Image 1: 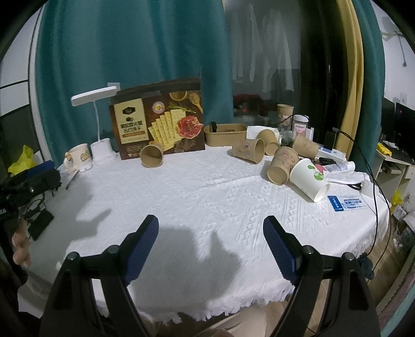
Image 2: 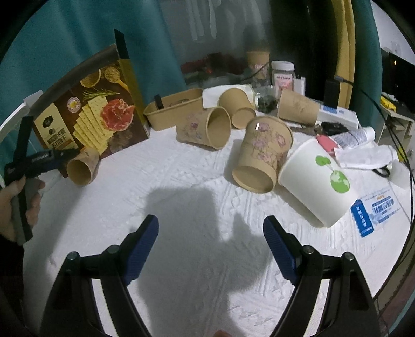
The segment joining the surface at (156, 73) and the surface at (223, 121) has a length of 260 millimeters.
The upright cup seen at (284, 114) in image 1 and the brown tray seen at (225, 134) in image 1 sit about 285 millimeters from each other.
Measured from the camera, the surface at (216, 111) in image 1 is 610 millimeters away.
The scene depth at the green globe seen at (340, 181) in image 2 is 115 millimeters.
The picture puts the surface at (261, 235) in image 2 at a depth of 160 millimeters.
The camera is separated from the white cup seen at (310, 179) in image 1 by 290 millimeters.
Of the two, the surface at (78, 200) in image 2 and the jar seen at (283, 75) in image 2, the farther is the jar seen at (283, 75) in image 2.
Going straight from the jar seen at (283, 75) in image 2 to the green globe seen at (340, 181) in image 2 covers 354 millimeters.
